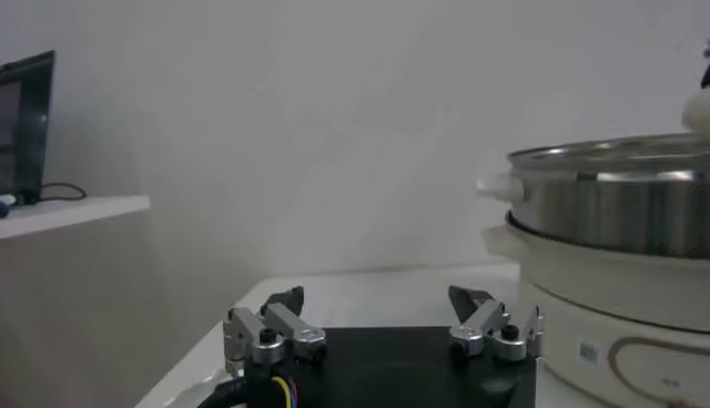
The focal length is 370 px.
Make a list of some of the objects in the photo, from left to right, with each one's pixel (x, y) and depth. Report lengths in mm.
- black monitor: [26, 84], 631 mm
- white wall shelf: [49, 215], 391 mm
- white electric cooker: [609, 240], 280 mm
- stainless steel steamer pot: [638, 194], 260 mm

